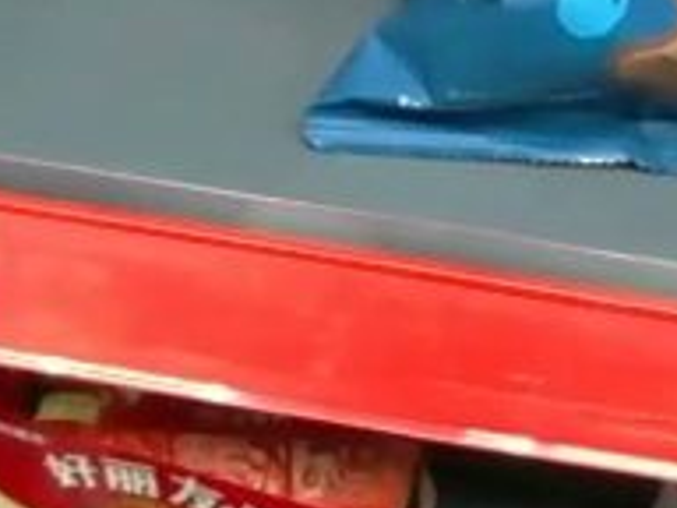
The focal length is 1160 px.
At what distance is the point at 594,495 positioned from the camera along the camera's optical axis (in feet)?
2.291

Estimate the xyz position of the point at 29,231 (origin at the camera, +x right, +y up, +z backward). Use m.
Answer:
(-0.070, 0.005, -0.264)

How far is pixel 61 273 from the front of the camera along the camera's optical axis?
10.50 inches

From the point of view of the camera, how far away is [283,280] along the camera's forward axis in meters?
0.263

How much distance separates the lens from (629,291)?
0.864 ft

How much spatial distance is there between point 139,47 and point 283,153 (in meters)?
0.058

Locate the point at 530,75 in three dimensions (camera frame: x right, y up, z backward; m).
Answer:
(0.044, 0.041, -0.267)

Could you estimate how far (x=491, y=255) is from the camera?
267 mm

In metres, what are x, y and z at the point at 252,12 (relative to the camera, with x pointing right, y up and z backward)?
(-0.024, 0.067, -0.328)

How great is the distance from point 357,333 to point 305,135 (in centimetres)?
5.2

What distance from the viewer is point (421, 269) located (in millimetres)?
261

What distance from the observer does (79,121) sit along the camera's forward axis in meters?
0.282

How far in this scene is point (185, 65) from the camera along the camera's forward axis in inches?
12.00

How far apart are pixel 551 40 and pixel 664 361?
0.077 m

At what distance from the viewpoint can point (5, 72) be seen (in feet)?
0.969

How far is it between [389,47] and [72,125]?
0.079 meters
